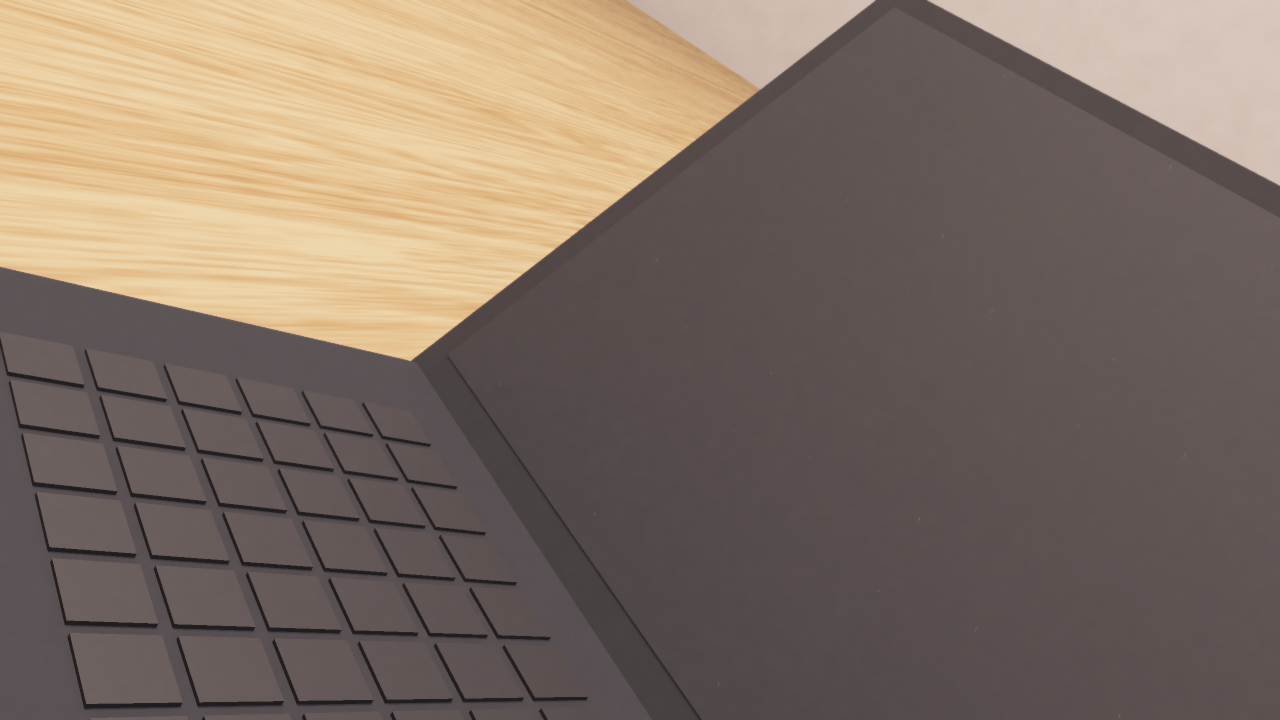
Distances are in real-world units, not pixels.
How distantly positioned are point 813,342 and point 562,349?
3.10 inches

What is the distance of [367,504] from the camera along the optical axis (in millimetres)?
280

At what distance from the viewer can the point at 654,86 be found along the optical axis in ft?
5.432

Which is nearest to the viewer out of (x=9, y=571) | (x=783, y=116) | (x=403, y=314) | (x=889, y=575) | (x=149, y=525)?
(x=9, y=571)

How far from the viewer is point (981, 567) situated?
0.849ft

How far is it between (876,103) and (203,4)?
46.4 centimetres

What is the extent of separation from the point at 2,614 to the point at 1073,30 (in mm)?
2943

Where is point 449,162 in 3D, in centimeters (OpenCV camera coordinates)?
(-10.9, -11.3, 65.7)

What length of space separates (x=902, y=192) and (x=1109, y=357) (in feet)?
0.267

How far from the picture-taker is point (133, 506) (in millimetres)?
234

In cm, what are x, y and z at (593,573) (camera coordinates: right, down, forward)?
(-1.2, 5.6, 29.8)

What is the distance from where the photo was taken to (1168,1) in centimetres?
266.6

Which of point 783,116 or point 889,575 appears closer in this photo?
point 889,575

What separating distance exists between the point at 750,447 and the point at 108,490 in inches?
6.03

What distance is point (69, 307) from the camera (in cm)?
28.5

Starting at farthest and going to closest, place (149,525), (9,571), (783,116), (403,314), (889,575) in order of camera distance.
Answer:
1. (403,314)
2. (783,116)
3. (889,575)
4. (149,525)
5. (9,571)

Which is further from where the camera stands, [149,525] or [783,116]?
[783,116]

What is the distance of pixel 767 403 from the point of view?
0.307 m

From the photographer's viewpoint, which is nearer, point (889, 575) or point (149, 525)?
point (149, 525)

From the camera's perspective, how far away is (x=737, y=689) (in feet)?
0.868

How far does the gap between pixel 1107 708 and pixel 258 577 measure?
0.175 metres

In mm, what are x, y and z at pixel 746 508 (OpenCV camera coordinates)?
(27, 38, 291)

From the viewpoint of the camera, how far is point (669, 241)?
355mm
